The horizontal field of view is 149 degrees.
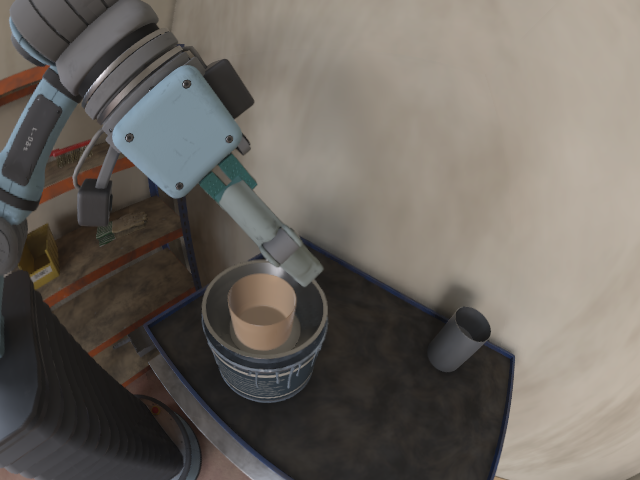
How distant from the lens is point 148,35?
0.207 feet

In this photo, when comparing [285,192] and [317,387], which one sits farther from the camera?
[285,192]

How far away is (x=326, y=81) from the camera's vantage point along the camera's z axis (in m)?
0.454

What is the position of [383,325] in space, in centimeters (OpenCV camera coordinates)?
(13.3, 17.9, 47.7)

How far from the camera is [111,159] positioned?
0.098 meters

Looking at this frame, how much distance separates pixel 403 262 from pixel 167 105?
0.528 meters

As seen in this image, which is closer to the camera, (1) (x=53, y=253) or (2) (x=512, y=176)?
(2) (x=512, y=176)

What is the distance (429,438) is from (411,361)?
0.159 meters

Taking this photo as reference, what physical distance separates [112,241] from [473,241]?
1.185 metres

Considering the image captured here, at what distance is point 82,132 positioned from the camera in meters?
0.607

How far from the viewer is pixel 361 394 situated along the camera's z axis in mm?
347

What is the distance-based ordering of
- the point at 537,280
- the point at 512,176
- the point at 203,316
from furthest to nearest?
the point at 537,280
the point at 512,176
the point at 203,316

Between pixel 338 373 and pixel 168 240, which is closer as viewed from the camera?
pixel 338 373

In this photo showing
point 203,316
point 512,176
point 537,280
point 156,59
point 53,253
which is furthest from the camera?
point 53,253

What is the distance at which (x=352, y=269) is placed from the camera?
0.604 metres

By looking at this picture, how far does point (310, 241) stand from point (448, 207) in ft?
1.248

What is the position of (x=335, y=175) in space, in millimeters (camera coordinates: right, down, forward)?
(35, -148, 544)

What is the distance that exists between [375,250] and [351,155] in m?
0.224

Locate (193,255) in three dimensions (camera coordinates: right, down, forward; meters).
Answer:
(-0.576, 0.071, 1.008)

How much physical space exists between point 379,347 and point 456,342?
0.486ft

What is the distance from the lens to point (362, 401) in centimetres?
33.6

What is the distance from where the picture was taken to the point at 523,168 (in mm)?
304

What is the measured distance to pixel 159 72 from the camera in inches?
2.99
